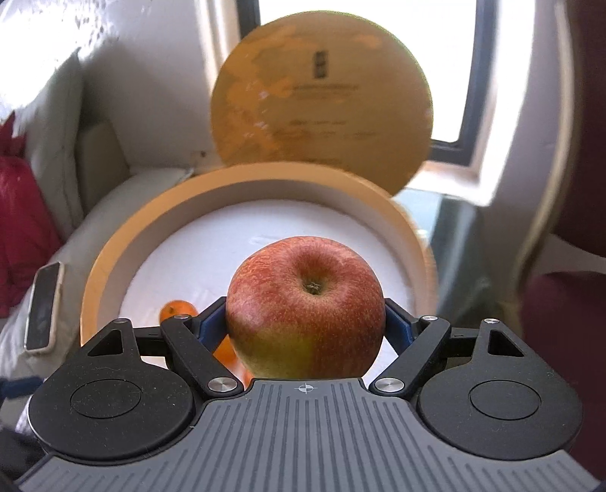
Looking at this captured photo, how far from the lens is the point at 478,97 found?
411mm

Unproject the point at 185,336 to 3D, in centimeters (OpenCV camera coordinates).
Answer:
(-3.9, 2.9, 8.1)

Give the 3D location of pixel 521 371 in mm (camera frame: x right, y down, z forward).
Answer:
(57, 33, 54)

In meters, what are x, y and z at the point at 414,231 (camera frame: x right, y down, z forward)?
(0.108, -0.016, 0.272)

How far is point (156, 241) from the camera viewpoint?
0.369 metres

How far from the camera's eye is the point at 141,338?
7.9cm

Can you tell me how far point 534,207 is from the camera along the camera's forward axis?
369mm

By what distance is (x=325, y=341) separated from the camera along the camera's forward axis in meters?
0.097

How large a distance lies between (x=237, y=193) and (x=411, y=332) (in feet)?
1.170

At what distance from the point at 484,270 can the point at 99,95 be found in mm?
914

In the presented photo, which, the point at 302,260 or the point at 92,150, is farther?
the point at 92,150

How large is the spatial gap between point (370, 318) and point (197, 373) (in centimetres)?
6.8

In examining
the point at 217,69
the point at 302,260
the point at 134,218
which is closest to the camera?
the point at 302,260

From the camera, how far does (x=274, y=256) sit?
0.375ft

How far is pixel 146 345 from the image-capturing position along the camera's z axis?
79 mm

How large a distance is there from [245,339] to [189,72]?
1.791 ft

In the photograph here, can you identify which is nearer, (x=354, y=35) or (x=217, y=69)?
(x=354, y=35)

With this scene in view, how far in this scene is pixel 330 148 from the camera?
1.372ft

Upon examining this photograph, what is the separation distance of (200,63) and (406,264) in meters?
0.499

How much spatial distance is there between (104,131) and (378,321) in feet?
2.441

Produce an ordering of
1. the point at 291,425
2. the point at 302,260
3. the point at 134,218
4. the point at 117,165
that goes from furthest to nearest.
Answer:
the point at 117,165 > the point at 134,218 > the point at 302,260 > the point at 291,425

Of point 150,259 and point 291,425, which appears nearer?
point 291,425

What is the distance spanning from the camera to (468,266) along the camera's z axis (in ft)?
1.257
